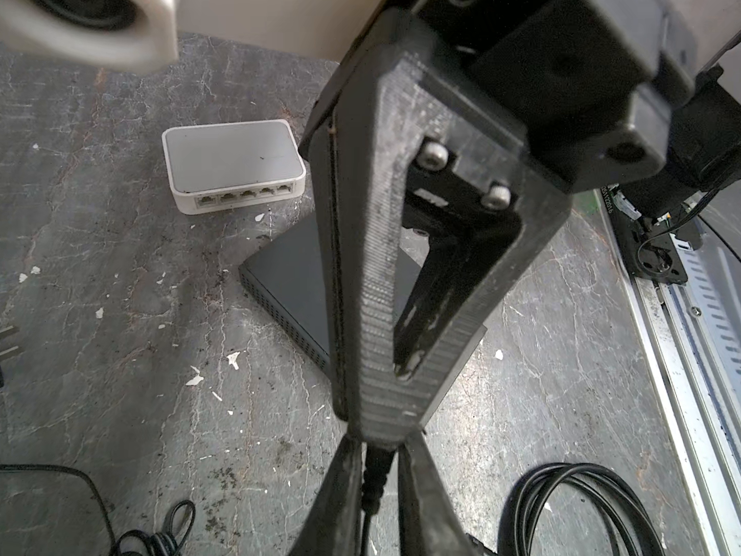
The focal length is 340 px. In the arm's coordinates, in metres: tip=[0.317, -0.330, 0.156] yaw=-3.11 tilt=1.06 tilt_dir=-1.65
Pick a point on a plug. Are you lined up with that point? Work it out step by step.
Plug: at (376, 480)
Where the gripper would land, going straight down: (377, 456)
Gap right in the image ≈ -0.003 m
Gap up in the image ≈ -0.005 m
Image right, in the arm's axes = (cos(yaw), sin(yaw)) = (cos(-3.11), sin(-3.11)) = (-1.000, -0.032)
Image up, in the arm's axes = (-sin(yaw), cos(yaw)) = (0.032, -1.000)
Move = gap right × image right + gap up × image up = -0.003 × (-1.000, -0.032) + (-0.005) × (0.032, -1.000) = (0.003, 0.005) m
New position = tip + move = (0.317, -0.330) + (0.003, 0.005) = (0.320, -0.325) m
Length of the move = √(0.003² + 0.005²) = 0.006 m
Lined up (within 0.02 m)? 0.006 < 0.02, so yes
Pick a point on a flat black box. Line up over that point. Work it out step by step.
Flat black box: at (283, 290)
Where the gripper would land, going straight down: (377, 456)
Gap right in the image ≈ -0.043 m
Gap up in the image ≈ 0.104 m
Image right, in the arm's axes = (cos(yaw), sin(yaw)) = (cos(-3.11), sin(-3.11)) = (-1.000, -0.032)
Image up, in the arm's axes = (-sin(yaw), cos(yaw)) = (0.032, -1.000)
Move = gap right × image right + gap up × image up = -0.043 × (-1.000, -0.032) + 0.104 × (0.032, -1.000) = (0.046, -0.103) m
New position = tip + move = (0.317, -0.330) + (0.046, -0.103) = (0.363, -0.433) m
Length of the move = √(0.046² + (-0.103)²) = 0.113 m
Lined up before the move (within 0.02 m)? 0.113 ≥ 0.02, so no
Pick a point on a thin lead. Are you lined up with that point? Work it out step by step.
Thin lead: at (49, 468)
Where the gripper would land, going straight down: (377, 456)
Gap right in the image ≈ -0.150 m
Gap up in the image ≈ 0.006 m, ignoring height (the point only appears below the landing spot because of the viewpoint)
Image right, in the arm's axes = (cos(yaw), sin(yaw)) = (cos(-3.11), sin(-3.11)) = (-1.000, -0.032)
Image up, in the arm's axes = (-sin(yaw), cos(yaw)) = (0.032, -1.000)
Move = gap right × image right + gap up × image up = -0.150 × (-1.000, -0.032) + 0.006 × (0.032, -1.000) = (0.150, -0.001) m
New position = tip + move = (0.317, -0.330) + (0.150, -0.001) = (0.467, -0.331) m
Length of the move = √(0.150² + (-0.001)²) = 0.150 m
Lined up (within 0.02 m)? 0.150 ≥ 0.02, so no
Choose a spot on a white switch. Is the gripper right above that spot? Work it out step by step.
White switch: at (233, 172)
Where the gripper would land, going straight down: (377, 456)
Gap right in the image ≈ -0.096 m
Gap up in the image ≈ 0.199 m
Image right, in the arm's axes = (cos(yaw), sin(yaw)) = (cos(-3.11), sin(-3.11)) = (-1.000, -0.032)
Image up, in the arm's axes = (-sin(yaw), cos(yaw)) = (0.032, -1.000)
Move = gap right × image right + gap up × image up = -0.096 × (-1.000, -0.032) + 0.199 × (0.032, -1.000) = (0.102, -0.196) m
New position = tip + move = (0.317, -0.330) + (0.102, -0.196) = (0.419, -0.526) m
Length of the move = √(0.102² + (-0.196)²) = 0.221 m
Lined up (within 0.02 m)? 0.221 ≥ 0.02, so no
